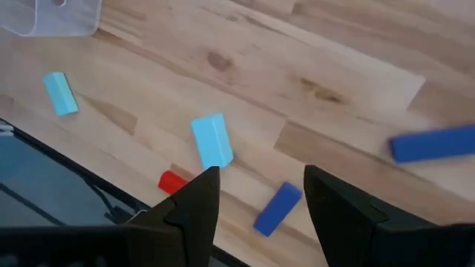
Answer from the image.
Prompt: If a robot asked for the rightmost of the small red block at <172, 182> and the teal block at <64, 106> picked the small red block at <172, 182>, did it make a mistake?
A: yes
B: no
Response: B

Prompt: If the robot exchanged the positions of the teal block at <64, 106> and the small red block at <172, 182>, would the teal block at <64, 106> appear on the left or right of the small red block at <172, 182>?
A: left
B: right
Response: B

